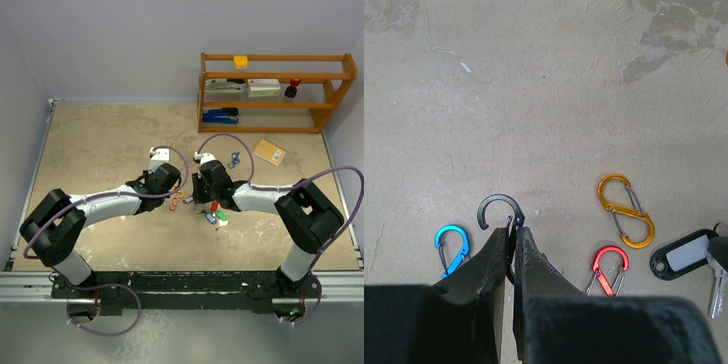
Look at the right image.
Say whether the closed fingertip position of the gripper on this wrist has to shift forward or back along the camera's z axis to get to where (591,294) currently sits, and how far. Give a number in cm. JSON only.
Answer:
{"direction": "back", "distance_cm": 11.5}

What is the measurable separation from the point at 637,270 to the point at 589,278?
0.032 m

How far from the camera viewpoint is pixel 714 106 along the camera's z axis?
20.0 centimetres

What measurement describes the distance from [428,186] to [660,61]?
0.581 feet

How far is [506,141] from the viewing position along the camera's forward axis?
197 mm

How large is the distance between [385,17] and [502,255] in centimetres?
19.5

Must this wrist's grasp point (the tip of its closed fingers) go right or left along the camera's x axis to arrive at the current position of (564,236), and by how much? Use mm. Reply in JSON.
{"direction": "right", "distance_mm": 29}

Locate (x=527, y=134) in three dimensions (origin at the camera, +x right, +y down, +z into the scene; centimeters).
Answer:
(-1.3, -3.2, 19.8)

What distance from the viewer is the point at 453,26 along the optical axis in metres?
0.199

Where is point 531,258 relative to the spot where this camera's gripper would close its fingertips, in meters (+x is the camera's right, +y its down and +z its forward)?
(0.011, 0.000, -0.047)

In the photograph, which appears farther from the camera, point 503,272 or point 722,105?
point 722,105

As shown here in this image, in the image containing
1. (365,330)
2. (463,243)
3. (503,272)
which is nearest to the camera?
(365,330)

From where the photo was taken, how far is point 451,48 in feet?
0.650

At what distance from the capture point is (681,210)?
19.8 cm

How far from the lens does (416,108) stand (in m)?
0.197

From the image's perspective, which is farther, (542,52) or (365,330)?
(542,52)

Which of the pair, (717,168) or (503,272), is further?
(717,168)

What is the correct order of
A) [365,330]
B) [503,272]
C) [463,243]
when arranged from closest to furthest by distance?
[365,330] < [503,272] < [463,243]

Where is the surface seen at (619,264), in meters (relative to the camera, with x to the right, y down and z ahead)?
(0.048, 0.054, 0.196)

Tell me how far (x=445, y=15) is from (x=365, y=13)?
57mm

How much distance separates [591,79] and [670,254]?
127mm

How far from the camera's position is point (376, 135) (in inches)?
7.72

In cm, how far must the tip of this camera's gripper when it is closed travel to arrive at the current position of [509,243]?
2.6

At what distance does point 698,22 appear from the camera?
20.1cm

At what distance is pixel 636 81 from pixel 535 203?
10.5 centimetres

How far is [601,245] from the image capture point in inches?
7.74

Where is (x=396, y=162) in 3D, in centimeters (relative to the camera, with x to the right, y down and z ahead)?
(-10.3, -1.4, 19.6)
